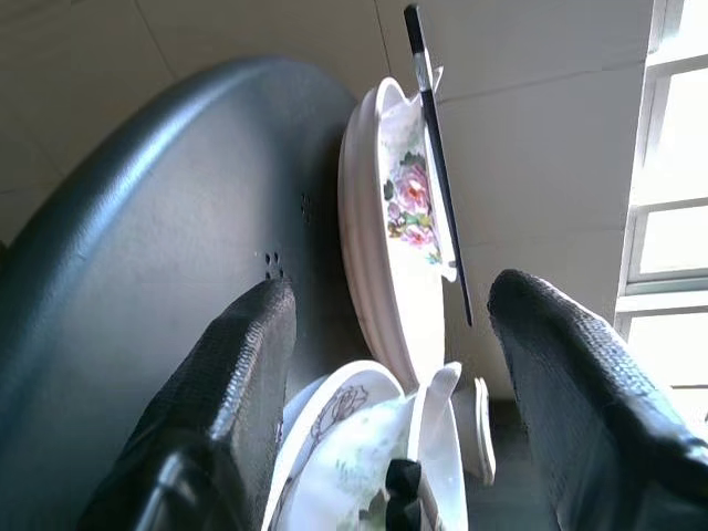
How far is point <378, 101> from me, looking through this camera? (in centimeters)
About 27.2 cm
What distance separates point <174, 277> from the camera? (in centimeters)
About 13.4 cm
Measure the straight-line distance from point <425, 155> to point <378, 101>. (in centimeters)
About 4.3 cm
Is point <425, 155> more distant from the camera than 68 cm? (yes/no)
No
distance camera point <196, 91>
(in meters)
About 0.165 m
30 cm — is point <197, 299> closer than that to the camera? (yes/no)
Yes
